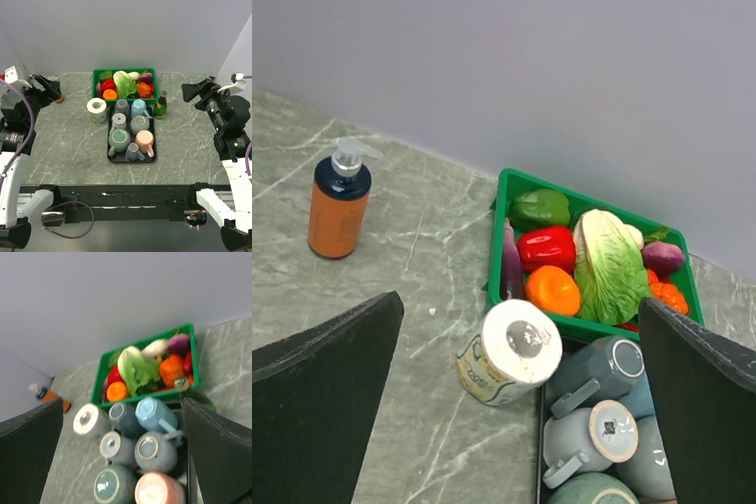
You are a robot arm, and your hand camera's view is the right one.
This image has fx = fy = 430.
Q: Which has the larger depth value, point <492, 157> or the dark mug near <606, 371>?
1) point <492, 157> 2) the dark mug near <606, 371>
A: 1)
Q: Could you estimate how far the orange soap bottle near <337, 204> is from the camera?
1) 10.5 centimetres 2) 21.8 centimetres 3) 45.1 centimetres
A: 3)
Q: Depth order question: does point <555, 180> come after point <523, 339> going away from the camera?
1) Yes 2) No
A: 1)
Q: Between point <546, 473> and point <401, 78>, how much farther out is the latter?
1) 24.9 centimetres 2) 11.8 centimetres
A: 2)
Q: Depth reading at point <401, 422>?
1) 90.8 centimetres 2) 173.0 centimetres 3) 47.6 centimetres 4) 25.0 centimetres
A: 3)
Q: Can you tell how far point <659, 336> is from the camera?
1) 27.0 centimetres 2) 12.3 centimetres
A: 2)
